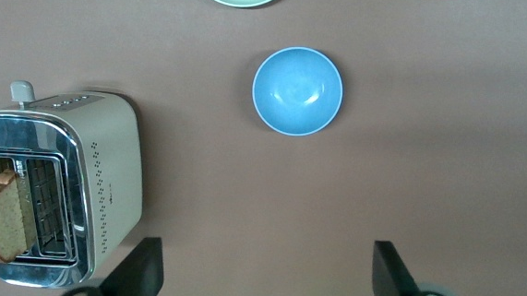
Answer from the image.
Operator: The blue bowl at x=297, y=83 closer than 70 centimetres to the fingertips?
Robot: yes
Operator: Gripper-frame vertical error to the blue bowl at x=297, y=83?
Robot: 9.2 centimetres up
